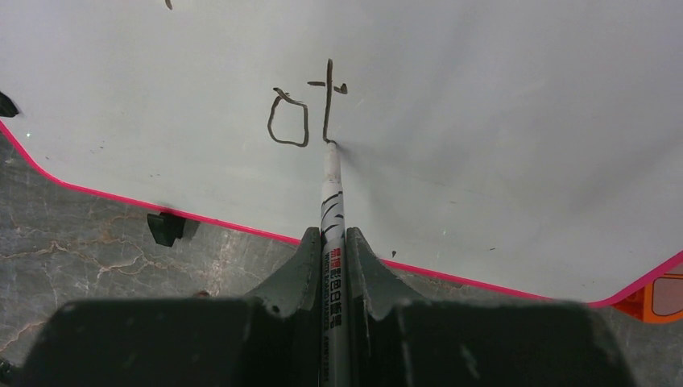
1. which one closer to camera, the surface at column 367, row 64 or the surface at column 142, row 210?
The surface at column 367, row 64.
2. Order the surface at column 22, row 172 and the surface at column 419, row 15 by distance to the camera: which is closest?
The surface at column 419, row 15.
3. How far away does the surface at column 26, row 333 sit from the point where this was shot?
29.5 cm.
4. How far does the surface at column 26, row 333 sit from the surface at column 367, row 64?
36.1 cm.
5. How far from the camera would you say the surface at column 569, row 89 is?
12.9 cm.
